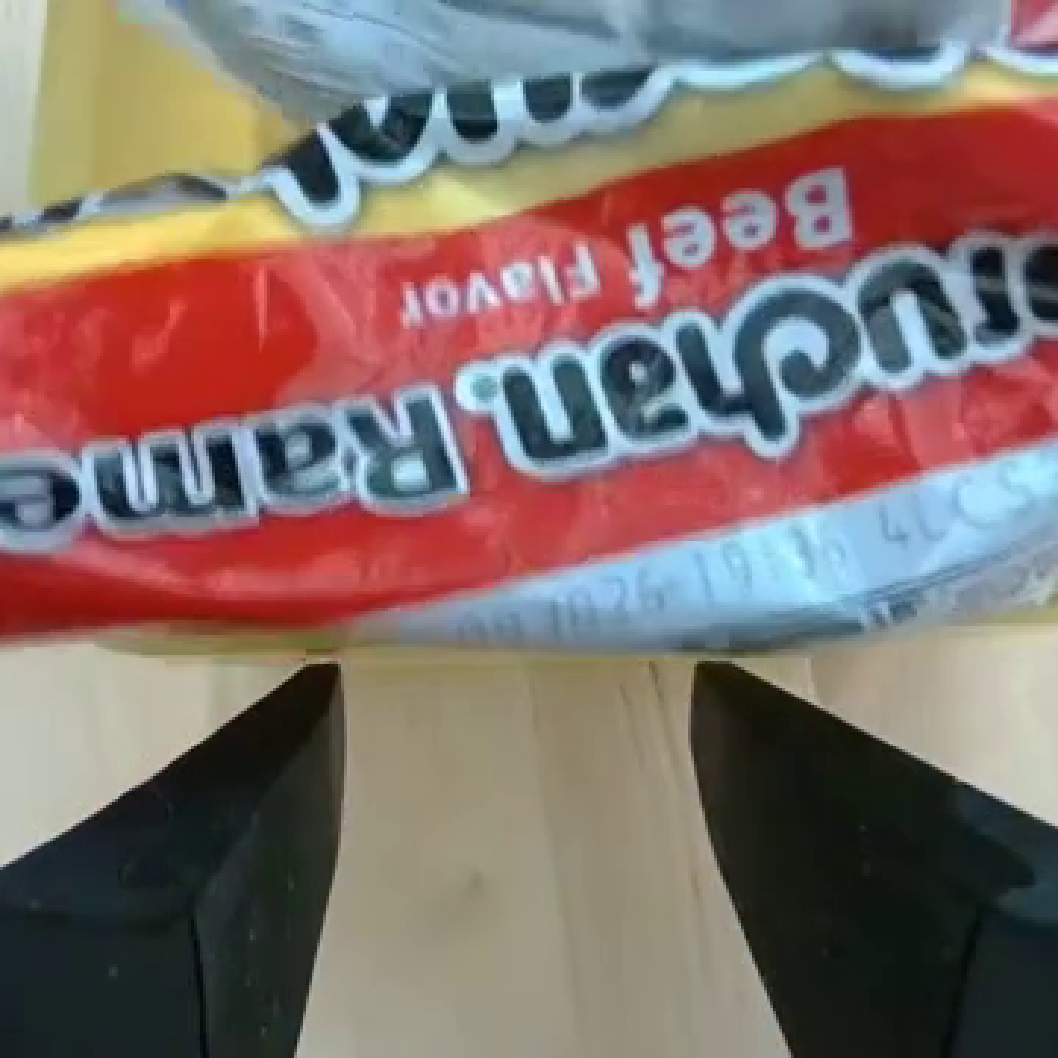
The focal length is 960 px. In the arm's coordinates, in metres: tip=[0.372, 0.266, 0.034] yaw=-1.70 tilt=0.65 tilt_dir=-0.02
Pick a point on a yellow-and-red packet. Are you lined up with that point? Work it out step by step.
Yellow-and-red packet: at (771, 351)
Going straight down, the gripper lands at: (534, 697)
Offset right in the image ≈ 0.017 m
Offset up in the image ≈ 0.018 m
Image right, in the arm's axes = (cos(yaw), sin(yaw)) = (cos(-1.70), sin(-1.70)) = (-0.129, -0.992)
Image up, in the arm's axes = (-sin(yaw), cos(yaw)) = (0.992, -0.129)
Move = offset right × image right + offset up × image up = 0.017 × (-0.129, -0.992) + 0.018 × (0.992, -0.129) = (0.016, -0.019) m
New position = tip + move = (0.372, 0.266) + (0.016, -0.019) = (0.388, 0.247) m
Length of the move = √(0.016² + (-0.019)²) = 0.025 m
Lined up (within 0.02 m)? 0.025 ≥ 0.02, so no
